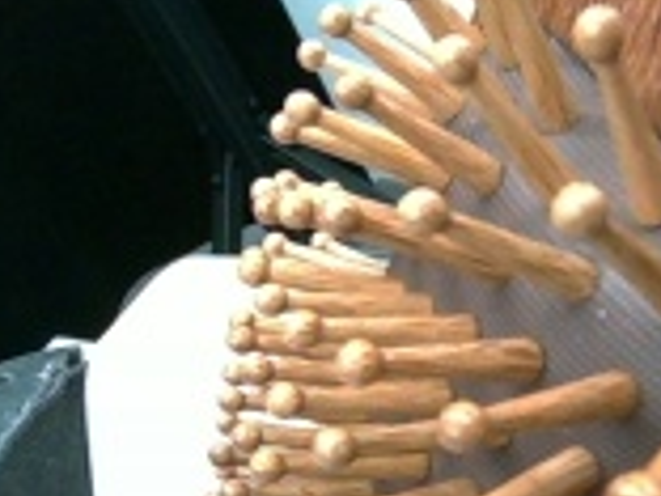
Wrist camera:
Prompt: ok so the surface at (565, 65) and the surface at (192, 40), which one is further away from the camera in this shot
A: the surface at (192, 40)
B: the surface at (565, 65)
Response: A: the surface at (192, 40)

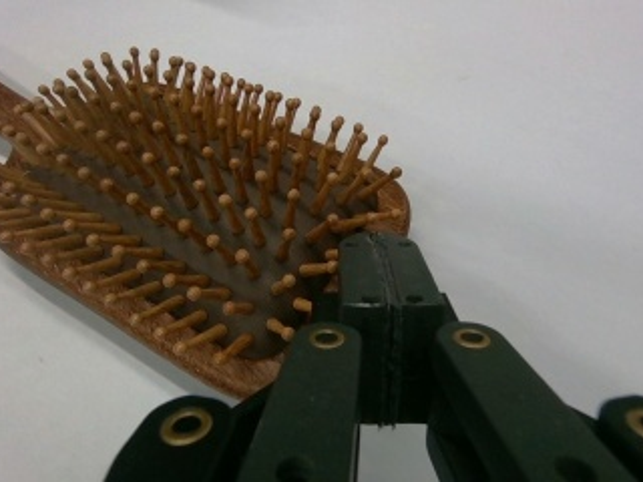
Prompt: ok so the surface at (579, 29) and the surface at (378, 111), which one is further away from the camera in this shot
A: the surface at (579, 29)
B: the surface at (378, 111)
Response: A: the surface at (579, 29)

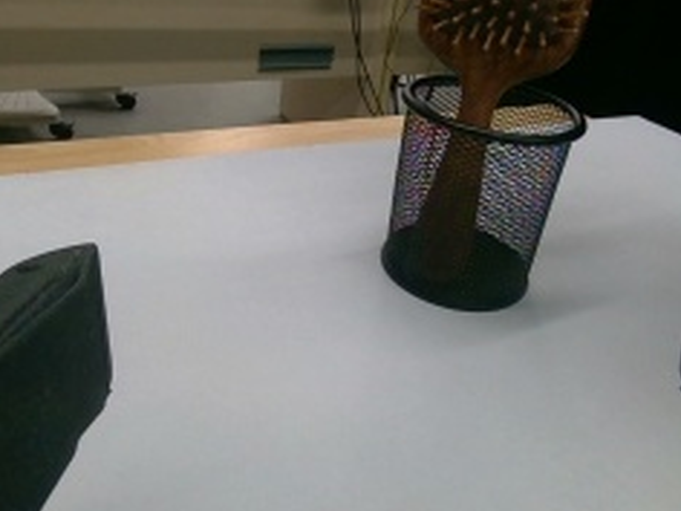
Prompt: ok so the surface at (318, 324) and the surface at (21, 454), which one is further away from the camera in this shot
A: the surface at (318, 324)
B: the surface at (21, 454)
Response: A: the surface at (318, 324)

